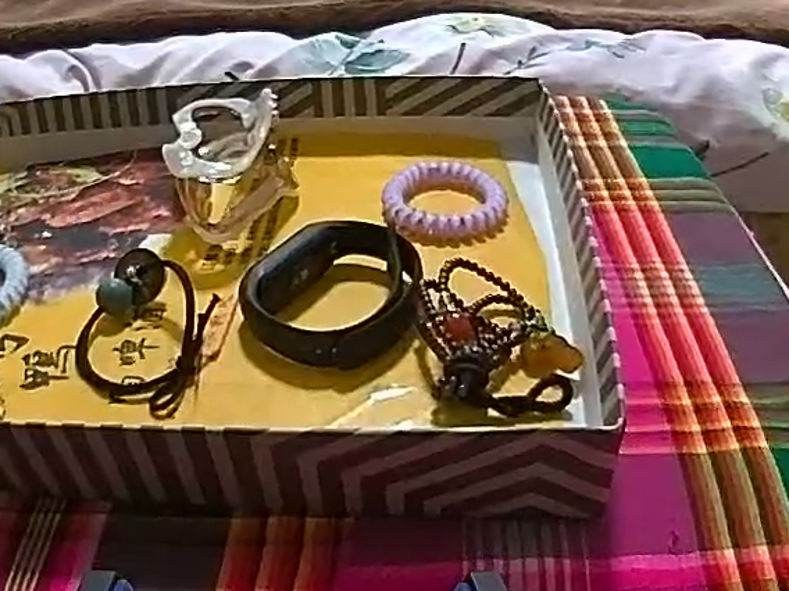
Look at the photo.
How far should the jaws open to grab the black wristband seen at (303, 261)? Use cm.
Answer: approximately 5.7 cm
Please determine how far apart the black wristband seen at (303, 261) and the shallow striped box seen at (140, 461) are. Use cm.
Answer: approximately 10.3 cm
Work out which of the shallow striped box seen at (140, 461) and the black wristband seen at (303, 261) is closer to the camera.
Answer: the shallow striped box
